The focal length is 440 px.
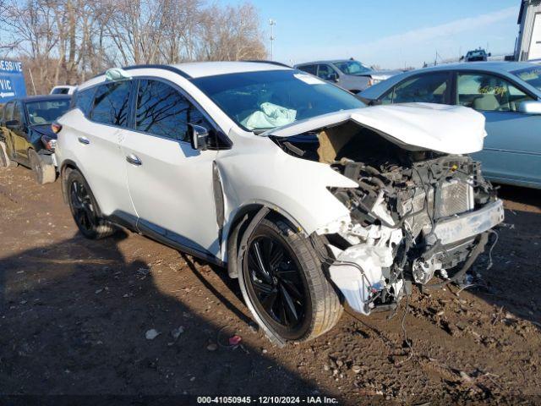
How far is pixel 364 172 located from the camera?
2730 millimetres

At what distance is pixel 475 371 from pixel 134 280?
2.97 metres

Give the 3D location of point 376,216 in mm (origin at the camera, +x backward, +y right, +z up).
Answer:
(-2525, 612, -76)

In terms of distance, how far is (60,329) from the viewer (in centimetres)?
343

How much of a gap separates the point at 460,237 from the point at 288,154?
1.24 metres

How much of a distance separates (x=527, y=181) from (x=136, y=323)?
445cm

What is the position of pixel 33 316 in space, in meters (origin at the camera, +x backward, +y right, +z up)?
(-3.63, -1.97, -0.94)

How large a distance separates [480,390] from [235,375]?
1.46 metres

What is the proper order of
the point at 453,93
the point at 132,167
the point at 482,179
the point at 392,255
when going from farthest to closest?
the point at 453,93 > the point at 132,167 > the point at 482,179 > the point at 392,255

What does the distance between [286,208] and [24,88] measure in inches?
907

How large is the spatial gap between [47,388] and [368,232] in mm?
2245

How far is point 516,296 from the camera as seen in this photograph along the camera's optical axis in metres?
3.42

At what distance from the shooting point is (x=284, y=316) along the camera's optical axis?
298 cm

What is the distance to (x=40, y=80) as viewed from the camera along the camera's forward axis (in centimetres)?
2791

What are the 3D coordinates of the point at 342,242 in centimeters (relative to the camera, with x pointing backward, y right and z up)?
(-262, 43, -24)

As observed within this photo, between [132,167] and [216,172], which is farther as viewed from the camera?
[132,167]

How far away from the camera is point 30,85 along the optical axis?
2897cm

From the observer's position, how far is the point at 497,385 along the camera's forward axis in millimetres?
2562

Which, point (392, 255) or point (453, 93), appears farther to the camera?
point (453, 93)

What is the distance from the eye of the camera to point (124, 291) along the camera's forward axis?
3.96 metres

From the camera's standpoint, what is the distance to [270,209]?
2850mm

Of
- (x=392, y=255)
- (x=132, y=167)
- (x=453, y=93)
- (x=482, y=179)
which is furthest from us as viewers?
(x=453, y=93)

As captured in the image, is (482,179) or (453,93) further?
(453,93)
